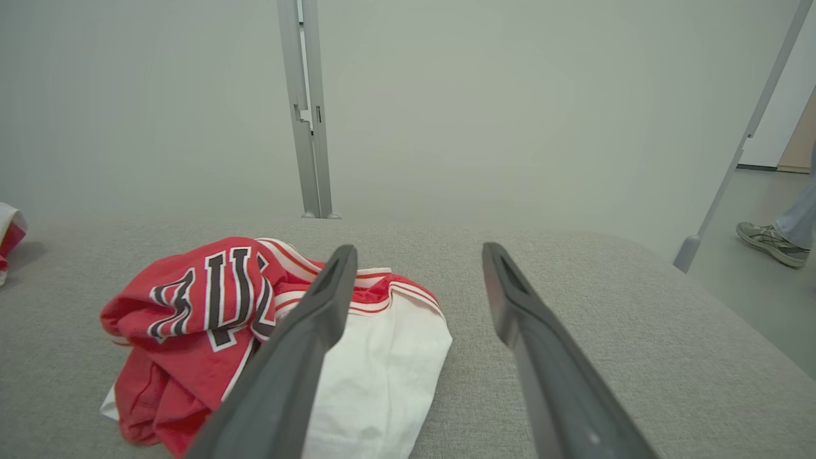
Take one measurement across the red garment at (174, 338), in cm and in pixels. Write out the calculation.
True span ~ 13.2 cm
Edge pixels: (118, 413), (251, 239)
Span in the image = sqrt((251 - 118)**2 + (413 - 239)**2) = 219 px
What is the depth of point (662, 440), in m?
0.204
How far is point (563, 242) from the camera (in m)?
0.452
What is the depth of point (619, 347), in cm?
27.3
